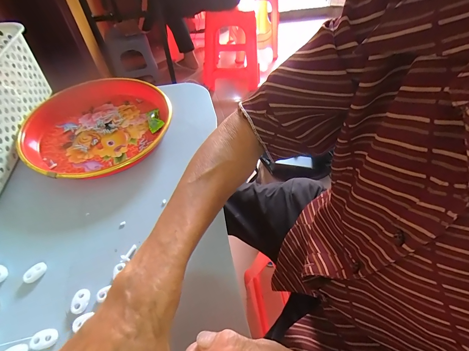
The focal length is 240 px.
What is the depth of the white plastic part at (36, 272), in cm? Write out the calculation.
Endpoints: (23, 282), (45, 264)
Real span: about 3.1 cm
Span in the image = sqrt((45 - 23)^2 + (282 - 264)^2) = 28 px
Depth = focal length * real span / span in the image = 240 * 3.1 / 28 = 26.6 cm
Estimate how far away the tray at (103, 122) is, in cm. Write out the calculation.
Endpoints: (16, 148), (171, 109)
Real span: about 24.8 cm
Span in the image = sqrt((171 - 16)^2 + (148 - 109)^2) = 160 px
Depth = focal length * real span / span in the image = 240 * 24.8 / 160 = 37.2 cm
